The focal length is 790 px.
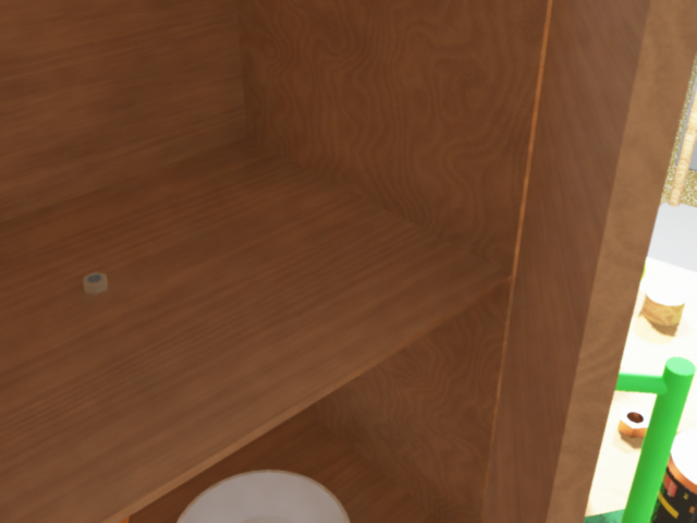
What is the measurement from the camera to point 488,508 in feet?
1.87

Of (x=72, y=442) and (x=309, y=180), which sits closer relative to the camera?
(x=72, y=442)

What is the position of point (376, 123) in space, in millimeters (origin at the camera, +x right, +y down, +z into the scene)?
(19, -92, 527)

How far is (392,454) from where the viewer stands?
672 millimetres

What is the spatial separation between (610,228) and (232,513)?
0.50 m

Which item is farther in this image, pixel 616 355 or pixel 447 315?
pixel 447 315

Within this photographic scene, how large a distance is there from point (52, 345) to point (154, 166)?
213 millimetres

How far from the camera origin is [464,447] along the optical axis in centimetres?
59.0

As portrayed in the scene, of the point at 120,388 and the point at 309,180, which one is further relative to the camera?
the point at 309,180

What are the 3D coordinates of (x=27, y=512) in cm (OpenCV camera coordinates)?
(-13.7, 10.7, 33.6)

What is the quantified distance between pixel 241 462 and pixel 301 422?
0.07m

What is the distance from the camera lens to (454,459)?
0.60 meters

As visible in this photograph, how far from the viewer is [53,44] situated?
0.52m

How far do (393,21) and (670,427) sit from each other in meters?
0.29

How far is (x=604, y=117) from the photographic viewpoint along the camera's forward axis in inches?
9.67

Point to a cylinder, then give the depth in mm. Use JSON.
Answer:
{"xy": [663, 304], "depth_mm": 865}

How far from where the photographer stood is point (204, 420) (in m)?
0.38

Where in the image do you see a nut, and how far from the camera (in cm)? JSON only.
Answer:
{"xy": [631, 426], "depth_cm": 73.0}

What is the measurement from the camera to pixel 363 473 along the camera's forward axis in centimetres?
69.5
